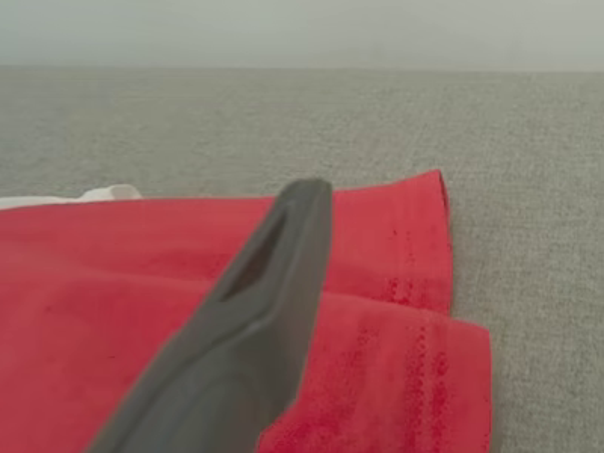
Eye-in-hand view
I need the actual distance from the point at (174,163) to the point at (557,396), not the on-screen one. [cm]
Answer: ~20.6 centimetres
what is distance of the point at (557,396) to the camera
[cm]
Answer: ~20.0 centimetres
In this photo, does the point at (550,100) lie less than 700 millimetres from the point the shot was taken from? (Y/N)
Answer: Y
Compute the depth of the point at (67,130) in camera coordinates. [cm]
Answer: ~39.8 centimetres
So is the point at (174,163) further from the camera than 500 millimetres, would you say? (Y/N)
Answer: N
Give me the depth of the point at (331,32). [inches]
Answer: ~22.3 inches
